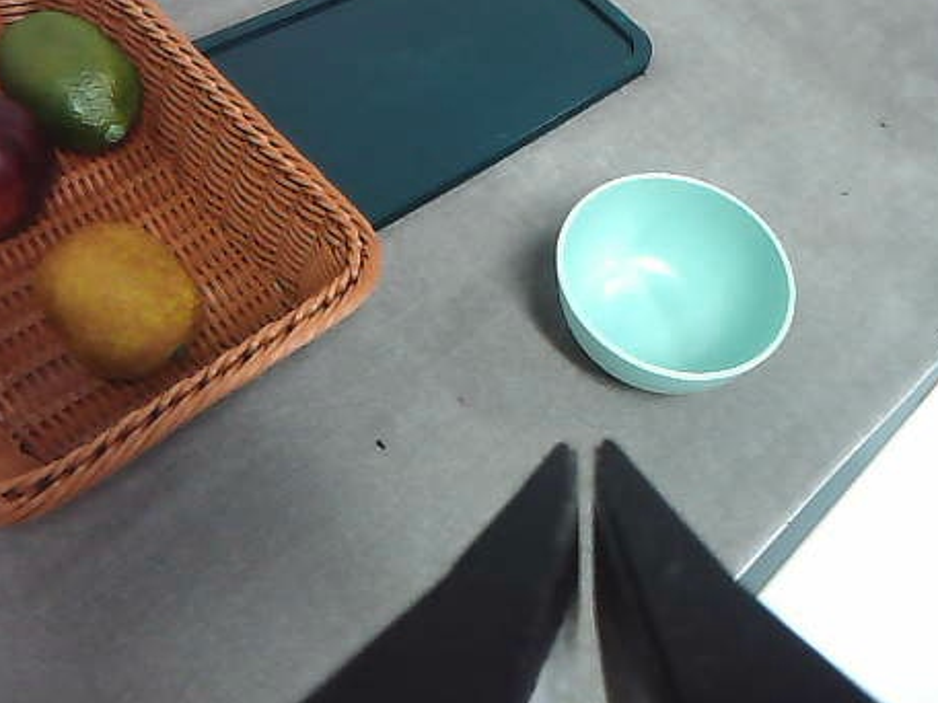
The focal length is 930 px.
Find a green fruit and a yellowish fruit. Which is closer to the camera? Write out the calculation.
Green fruit: at (68, 79), depth ≈ 44.2 cm
Yellowish fruit: at (116, 294), depth ≈ 39.1 cm
Depths: 39.1 < 44.2
Answer: yellowish fruit
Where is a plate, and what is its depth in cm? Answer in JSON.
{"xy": [430, 60], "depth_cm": 57.3}
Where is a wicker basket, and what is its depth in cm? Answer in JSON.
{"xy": [307, 235], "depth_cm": 43.6}
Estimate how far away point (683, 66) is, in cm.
62.0
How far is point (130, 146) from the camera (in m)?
0.487
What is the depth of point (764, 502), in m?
0.453
